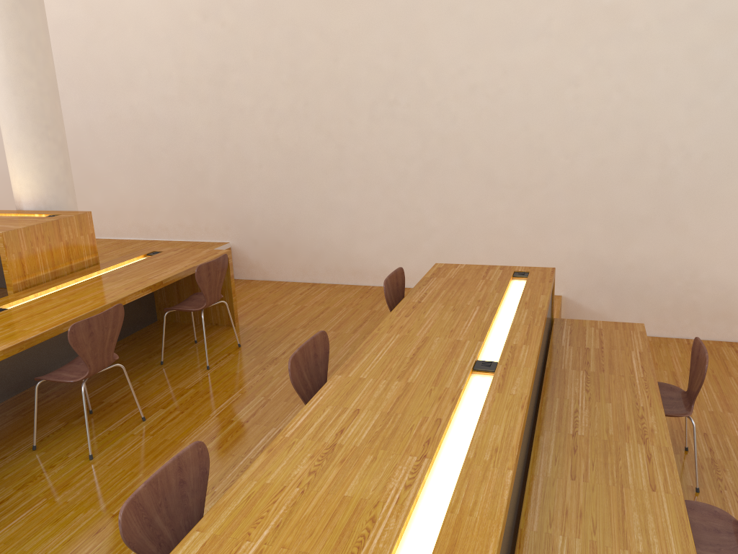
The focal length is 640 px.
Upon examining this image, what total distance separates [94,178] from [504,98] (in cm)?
424

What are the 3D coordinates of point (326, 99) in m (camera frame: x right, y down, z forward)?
(-0.38, -1.56, 5.62)

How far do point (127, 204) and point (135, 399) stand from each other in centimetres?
363

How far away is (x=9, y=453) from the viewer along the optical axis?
3253mm

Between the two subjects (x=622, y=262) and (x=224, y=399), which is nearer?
(x=224, y=399)

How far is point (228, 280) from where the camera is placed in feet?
16.1

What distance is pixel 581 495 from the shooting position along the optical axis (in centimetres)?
222

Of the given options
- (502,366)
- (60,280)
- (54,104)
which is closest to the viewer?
(502,366)

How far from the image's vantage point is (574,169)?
16.8 feet

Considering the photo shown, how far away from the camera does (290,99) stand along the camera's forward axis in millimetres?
5727

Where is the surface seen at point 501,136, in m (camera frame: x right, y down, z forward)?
(1.09, -1.15, 5.23)

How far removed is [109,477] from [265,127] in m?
3.70

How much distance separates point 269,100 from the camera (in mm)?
5790

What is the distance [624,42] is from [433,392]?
3660 mm

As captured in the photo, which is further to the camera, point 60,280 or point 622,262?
point 622,262

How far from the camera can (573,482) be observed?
2.30 metres

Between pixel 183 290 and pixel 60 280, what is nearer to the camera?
pixel 60 280

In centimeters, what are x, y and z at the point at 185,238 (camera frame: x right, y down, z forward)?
(-186, -39, 647)

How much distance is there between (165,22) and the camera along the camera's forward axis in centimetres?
591

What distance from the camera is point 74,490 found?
2901mm

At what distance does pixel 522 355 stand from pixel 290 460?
1141 mm

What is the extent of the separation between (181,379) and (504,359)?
2277 mm

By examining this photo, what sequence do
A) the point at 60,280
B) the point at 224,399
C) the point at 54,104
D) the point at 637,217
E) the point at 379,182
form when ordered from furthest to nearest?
the point at 379,182 > the point at 637,217 > the point at 54,104 > the point at 60,280 > the point at 224,399
